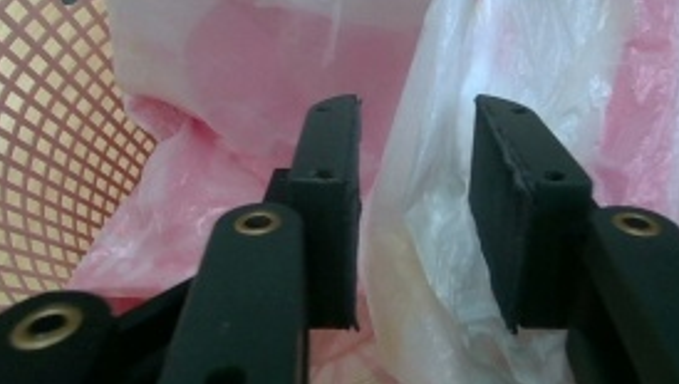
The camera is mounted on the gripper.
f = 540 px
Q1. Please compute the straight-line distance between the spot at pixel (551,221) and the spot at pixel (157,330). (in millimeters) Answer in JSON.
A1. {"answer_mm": 55}

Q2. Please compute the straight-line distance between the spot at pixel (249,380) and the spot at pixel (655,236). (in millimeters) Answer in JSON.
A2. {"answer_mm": 56}

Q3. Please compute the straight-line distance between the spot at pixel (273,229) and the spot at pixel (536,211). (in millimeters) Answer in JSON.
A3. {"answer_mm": 37}

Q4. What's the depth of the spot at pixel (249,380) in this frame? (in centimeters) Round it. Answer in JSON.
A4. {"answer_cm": 5}

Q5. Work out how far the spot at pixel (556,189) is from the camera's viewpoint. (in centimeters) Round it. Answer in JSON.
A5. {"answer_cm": 7}

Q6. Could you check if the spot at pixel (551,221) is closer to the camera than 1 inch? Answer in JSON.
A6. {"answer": false}

